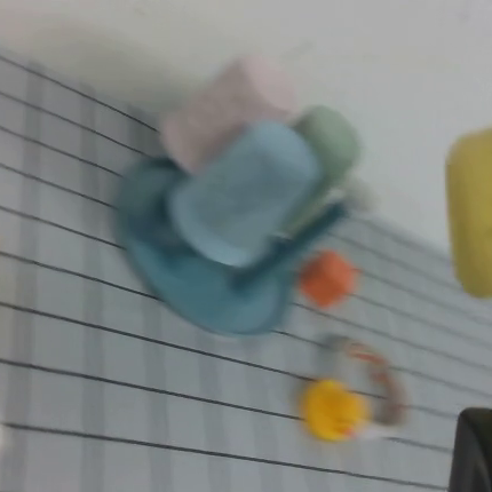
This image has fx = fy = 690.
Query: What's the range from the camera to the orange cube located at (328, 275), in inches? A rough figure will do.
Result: Roughly 24 in.
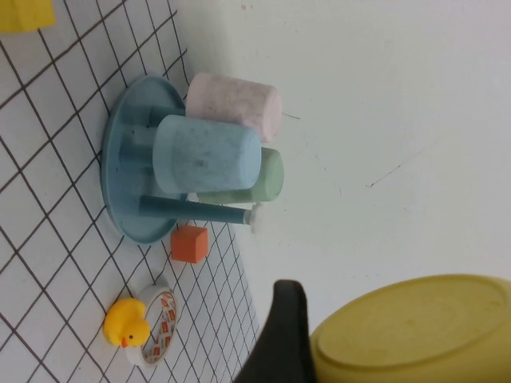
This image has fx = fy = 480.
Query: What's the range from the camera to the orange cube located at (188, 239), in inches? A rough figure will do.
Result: Roughly 22 in.
